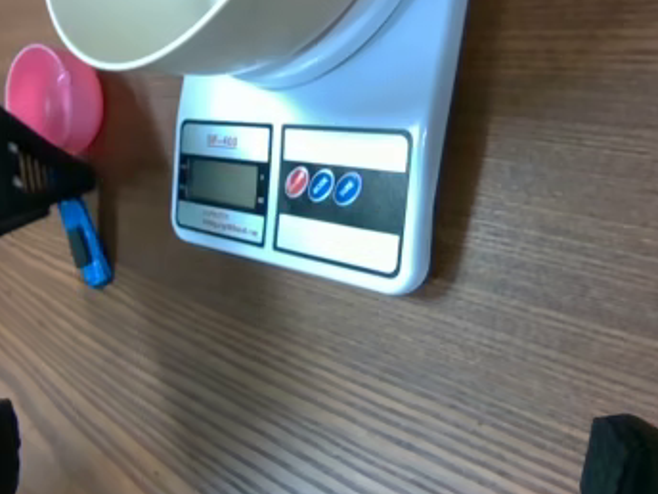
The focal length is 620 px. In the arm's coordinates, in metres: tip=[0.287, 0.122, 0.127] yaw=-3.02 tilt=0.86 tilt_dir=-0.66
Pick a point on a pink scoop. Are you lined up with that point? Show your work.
Pink scoop: pixel (56, 102)
Spot straight below the gripper: (584, 366)
Error right in the picture ≈ -0.315 m
Error up in the picture ≈ 0.147 m
Picture right, in the arm's axes = (cos(yaw), sin(yaw)) = (cos(-3.02), sin(-3.02)) = (-0.993, -0.121)
Picture up, in the arm's axes = (-sin(yaw), cos(yaw)) = (0.121, -0.993)
Move = error right × picture right + error up × picture up = -0.315 × (-0.993, -0.121) + 0.147 × (0.121, -0.993) = (0.331, -0.108) m
Goal = tip + move = (0.287, 0.122) + (0.331, -0.108) = (0.618, 0.014) m
Length of the move = √(0.331² + (-0.108)²) = 0.348 m
Lined up (within 0.02 m)? 0.348 ≥ 0.02, so no
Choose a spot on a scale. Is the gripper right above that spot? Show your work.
Scale: pixel (310, 133)
Spot straight below the gripper: (584, 366)
Error right in the picture ≈ -0.100 m
Error up in the picture ≈ 0.090 m
Picture right, in the arm's axes = (cos(yaw), sin(yaw)) = (cos(-3.02), sin(-3.02)) = (-0.993, -0.121)
Picture up, in the arm's axes = (-sin(yaw), cos(yaw)) = (0.121, -0.993)
Move = error right × picture right + error up × picture up = -0.100 × (-0.993, -0.121) + 0.090 × (0.121, -0.993) = (0.110, -0.077) m
Goal = tip + move = (0.287, 0.122) + (0.110, -0.077) = (0.397, 0.045) m
Length of the move = √(0.110² + (-0.077)²) = 0.134 m
Lined up (within 0.02 m)? 0.134 ≥ 0.02, so no
